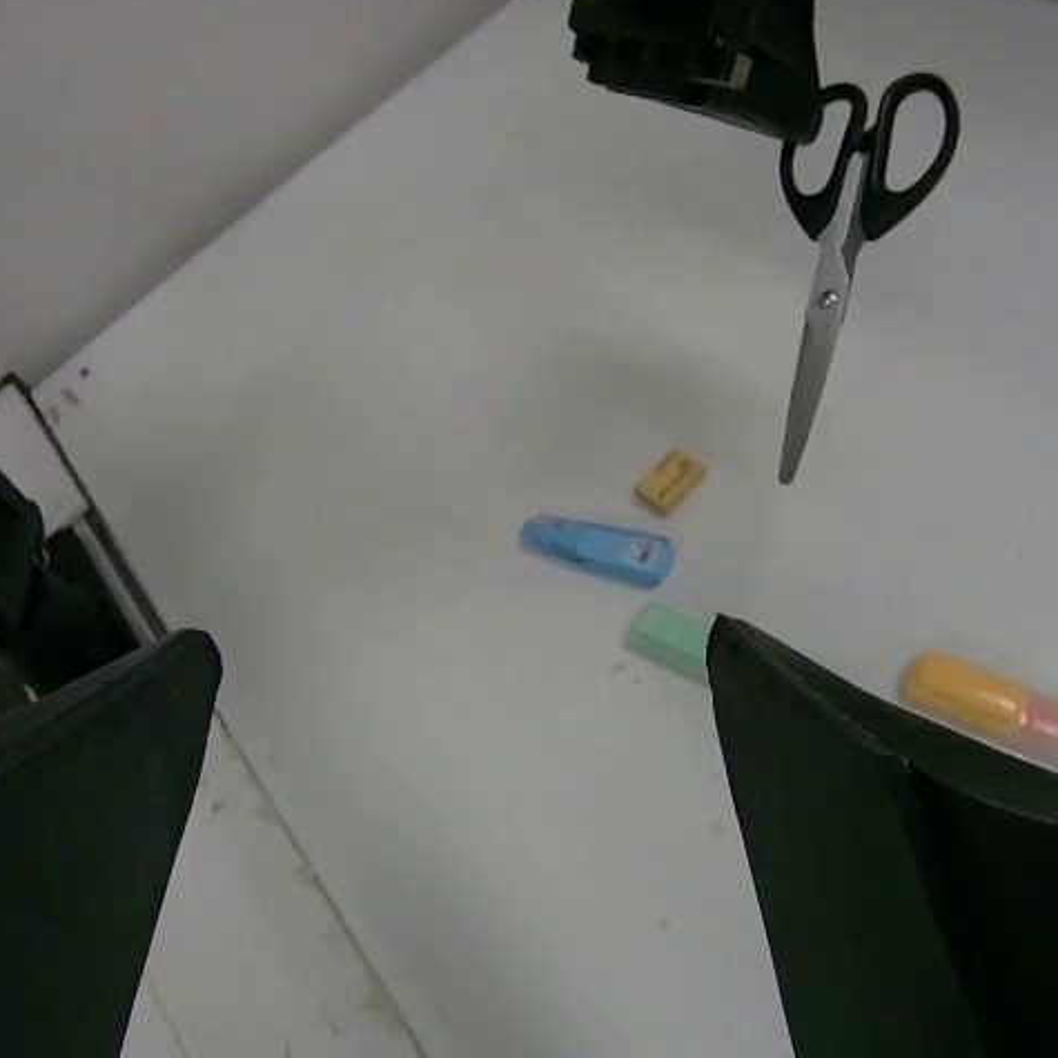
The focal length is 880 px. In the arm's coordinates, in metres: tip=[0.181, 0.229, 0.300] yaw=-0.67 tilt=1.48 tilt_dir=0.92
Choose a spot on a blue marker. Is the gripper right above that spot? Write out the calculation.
Blue marker: pixel (638, 557)
Spot straight below the gripper: (695, 933)
Gap right in the picture ≈ -0.001 m
Gap up in the picture ≈ 0.174 m
Picture right, in the arm's axes = (cos(yaw), sin(yaw)) = (cos(-0.67), sin(-0.67)) = (0.784, -0.621)
Picture up, in the arm's axes = (-sin(yaw), cos(yaw)) = (0.621, 0.784)
Move = gap right × picture right + gap up × picture up = -0.001 × (0.784, -0.621) + 0.174 × (0.621, 0.784) = (0.107, 0.137) m
Target = tip + move = (0.181, 0.229) + (0.107, 0.137) = (0.288, 0.366) m
Length of the move = √(0.107² + 0.137²) = 0.174 m
Lined up (within 0.02 m)? 0.174 ≥ 0.02, so no
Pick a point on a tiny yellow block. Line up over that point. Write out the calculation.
Tiny yellow block: pixel (678, 473)
Spot straight below the gripper: (695, 933)
Gap right in the picture ≈ 0.025 m
Gap up in the picture ≈ 0.221 m
Picture right, in the arm's axes = (cos(yaw), sin(yaw)) = (cos(-0.67), sin(-0.67)) = (0.784, -0.621)
Picture up, in the arm's axes = (-sin(yaw), cos(yaw)) = (0.621, 0.784)
Move = gap right × picture right + gap up × picture up = 0.025 × (0.784, -0.621) + 0.221 × (0.621, 0.784) = (0.157, 0.158) m
Target = tip + move = (0.181, 0.229) + (0.157, 0.158) = (0.338, 0.387) m
Length of the move = √(0.157² + 0.158²) = 0.223 m
Lined up to begin with (within 0.02 m)? 0.223 ≥ 0.02, so no
